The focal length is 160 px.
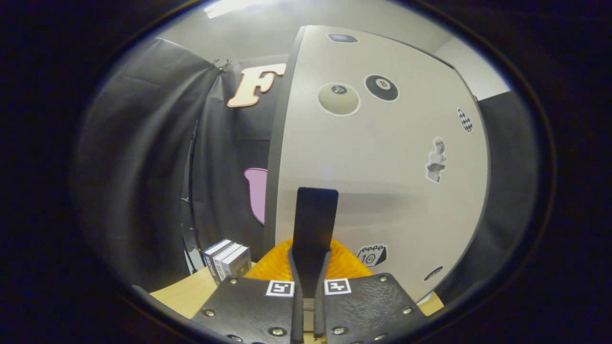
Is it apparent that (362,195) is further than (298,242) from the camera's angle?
Yes

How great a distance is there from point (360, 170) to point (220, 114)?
2.742ft

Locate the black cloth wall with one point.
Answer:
(143, 167)

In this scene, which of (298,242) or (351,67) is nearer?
(298,242)

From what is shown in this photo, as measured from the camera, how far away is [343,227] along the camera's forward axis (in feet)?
0.500

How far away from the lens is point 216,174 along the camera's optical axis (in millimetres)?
684

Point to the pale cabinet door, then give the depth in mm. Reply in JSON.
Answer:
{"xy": [382, 200], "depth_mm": 153}

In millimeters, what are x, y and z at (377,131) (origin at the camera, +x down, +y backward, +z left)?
(-59, -153, -74)

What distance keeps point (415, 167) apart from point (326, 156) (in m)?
0.107

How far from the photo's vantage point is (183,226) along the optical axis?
25.62 inches

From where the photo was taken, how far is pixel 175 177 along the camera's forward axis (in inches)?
23.23

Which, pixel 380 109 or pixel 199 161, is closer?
pixel 380 109

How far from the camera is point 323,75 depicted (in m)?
0.154

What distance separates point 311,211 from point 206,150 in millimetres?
797

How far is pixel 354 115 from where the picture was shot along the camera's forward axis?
15.3 centimetres

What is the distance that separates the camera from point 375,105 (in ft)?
0.503

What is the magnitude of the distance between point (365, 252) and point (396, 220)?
5.5 centimetres

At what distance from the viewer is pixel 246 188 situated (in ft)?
2.243

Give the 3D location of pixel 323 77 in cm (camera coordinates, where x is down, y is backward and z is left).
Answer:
(-14.3, -15.4, -1.7)
